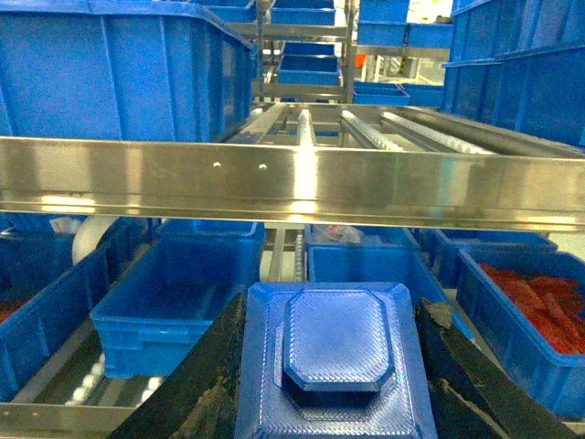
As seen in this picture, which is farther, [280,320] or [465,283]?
[465,283]

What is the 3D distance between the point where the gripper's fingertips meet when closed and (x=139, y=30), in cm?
43.0

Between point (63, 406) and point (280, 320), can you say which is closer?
point (280, 320)

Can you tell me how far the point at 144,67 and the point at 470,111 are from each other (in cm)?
94.8

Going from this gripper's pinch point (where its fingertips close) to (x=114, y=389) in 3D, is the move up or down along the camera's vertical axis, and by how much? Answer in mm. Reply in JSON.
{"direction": "down", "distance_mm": 325}

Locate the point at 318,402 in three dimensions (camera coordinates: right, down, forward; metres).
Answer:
(0.003, 0.031, 0.066)

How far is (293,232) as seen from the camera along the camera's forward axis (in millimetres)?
1598

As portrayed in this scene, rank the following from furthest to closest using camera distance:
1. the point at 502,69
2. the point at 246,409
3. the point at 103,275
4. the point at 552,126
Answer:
the point at 103,275 > the point at 502,69 > the point at 552,126 > the point at 246,409

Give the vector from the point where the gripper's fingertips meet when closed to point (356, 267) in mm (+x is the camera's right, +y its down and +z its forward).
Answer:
(163, 94, 1032)

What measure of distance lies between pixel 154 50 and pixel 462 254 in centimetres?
98.4

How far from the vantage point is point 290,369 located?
0.069 meters

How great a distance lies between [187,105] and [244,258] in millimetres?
748

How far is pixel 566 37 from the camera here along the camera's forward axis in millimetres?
690

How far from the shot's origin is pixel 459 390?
0.074 m

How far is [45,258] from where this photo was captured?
3.636 feet

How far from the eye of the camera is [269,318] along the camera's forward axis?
0.078m

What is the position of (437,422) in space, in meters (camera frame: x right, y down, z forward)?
(0.030, 0.043, 0.081)

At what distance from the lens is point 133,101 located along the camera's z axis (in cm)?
43.5

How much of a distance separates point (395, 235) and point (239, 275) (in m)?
0.541

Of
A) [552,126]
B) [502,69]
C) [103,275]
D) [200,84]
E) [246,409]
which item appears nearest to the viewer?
[246,409]

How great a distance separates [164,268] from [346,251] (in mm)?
569

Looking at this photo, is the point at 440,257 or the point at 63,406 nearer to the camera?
the point at 63,406

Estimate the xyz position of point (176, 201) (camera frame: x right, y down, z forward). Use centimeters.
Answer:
(-14.7, -3.3, 43.9)

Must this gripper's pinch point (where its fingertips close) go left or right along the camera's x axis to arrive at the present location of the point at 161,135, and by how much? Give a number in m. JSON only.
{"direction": "left", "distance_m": 0.180}

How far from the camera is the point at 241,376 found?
0.071 m

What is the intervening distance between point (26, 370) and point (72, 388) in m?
0.103

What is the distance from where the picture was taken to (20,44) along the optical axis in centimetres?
40.7
